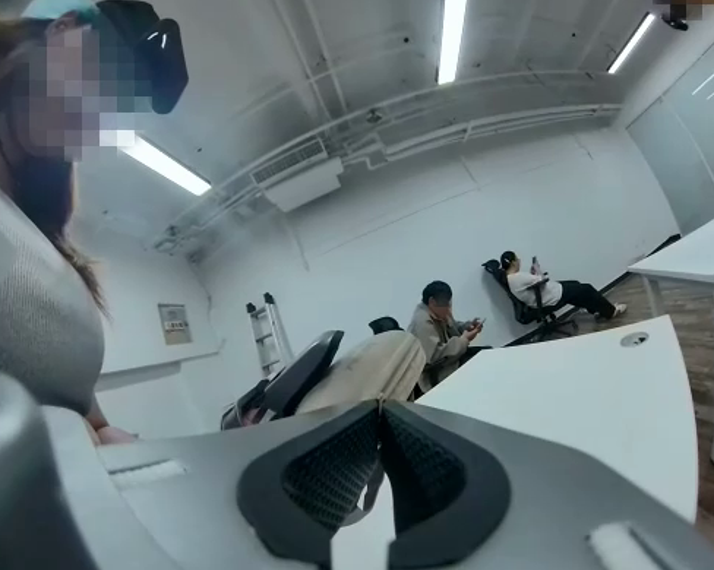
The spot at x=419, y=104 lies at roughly 215 centimetres from the camera.
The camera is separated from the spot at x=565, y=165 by 215 centimetres.
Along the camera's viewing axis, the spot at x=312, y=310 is 269 centimetres out.
